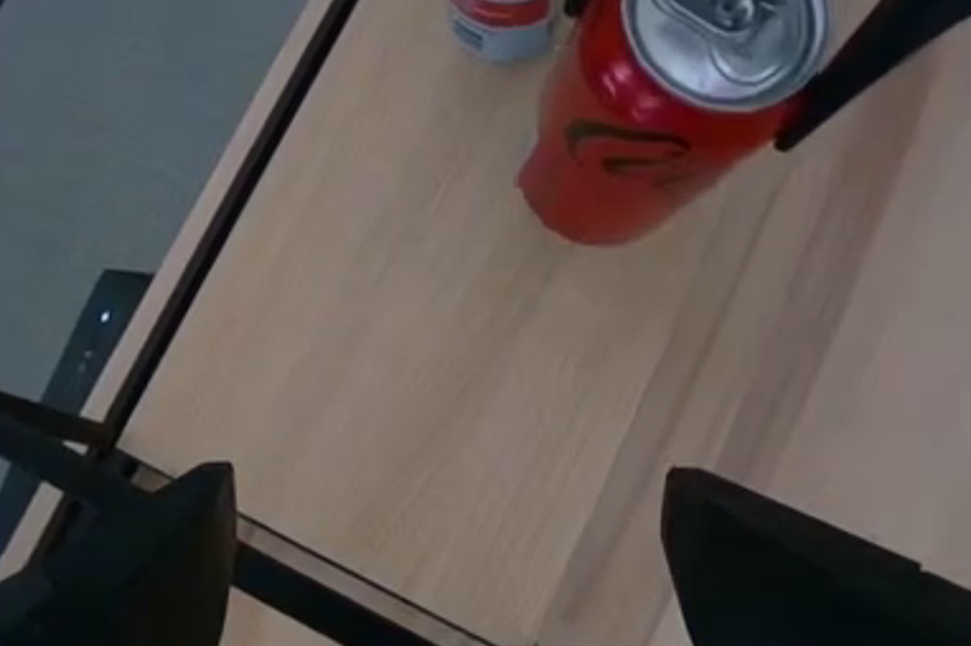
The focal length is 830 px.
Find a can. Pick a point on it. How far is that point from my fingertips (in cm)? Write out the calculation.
Where the fingertips would meet: at (473, 513), depth ≈ 11.0 cm
Can: at (692, 54), depth ≈ 20.6 cm
Ahead = object depth - fingertip depth = 20.6 - 11.0 = 9.6 cm
Right of the fingertips ≈ 6.4 cm
Down from the fingertips ≈ -9.8 cm
Total distance = √(ahead² + right² + down²) = √(9.6² + 6.4² + (-9.8)²) = 15.1 cm
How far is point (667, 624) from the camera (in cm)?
36.3
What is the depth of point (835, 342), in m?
0.382
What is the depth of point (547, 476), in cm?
33.7
